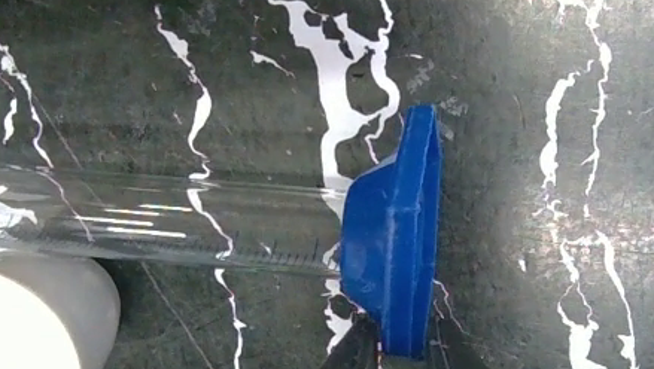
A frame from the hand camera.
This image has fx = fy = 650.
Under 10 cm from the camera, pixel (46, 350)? no
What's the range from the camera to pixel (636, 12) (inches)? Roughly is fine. 6
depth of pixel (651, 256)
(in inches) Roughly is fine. 6
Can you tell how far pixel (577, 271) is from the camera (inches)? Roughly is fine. 6
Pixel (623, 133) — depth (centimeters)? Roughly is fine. 15
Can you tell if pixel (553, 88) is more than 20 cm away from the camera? no
